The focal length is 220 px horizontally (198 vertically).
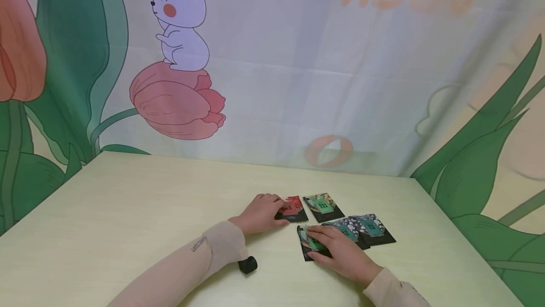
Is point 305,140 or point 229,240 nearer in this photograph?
point 229,240

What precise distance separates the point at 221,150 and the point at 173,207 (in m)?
0.231

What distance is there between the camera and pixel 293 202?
1.876 feet

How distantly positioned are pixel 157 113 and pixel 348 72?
497 millimetres

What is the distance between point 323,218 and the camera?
0.541 m

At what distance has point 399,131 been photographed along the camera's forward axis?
624 mm

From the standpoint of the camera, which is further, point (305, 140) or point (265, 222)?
point (305, 140)

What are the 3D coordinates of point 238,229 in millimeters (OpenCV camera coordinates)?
(-62, 152, 400)

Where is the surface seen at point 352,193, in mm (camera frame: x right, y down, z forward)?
(234, 127, 646)

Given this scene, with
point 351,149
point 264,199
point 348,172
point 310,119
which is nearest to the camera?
point 264,199

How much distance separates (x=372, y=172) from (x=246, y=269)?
0.534m

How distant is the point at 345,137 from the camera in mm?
626

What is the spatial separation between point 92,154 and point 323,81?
0.673 meters

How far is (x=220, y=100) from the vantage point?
0.560 meters

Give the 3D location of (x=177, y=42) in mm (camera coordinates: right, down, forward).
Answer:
(-204, -267, 475)

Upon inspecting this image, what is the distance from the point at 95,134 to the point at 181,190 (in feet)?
1.057

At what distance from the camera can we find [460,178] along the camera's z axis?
0.562 m

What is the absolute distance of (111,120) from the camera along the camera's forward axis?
0.605 m

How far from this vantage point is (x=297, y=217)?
0.532m

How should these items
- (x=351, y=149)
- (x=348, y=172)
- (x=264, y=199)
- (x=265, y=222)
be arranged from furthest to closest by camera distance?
(x=348, y=172)
(x=351, y=149)
(x=264, y=199)
(x=265, y=222)

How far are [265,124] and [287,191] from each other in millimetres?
214

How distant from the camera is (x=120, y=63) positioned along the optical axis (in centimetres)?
49.8
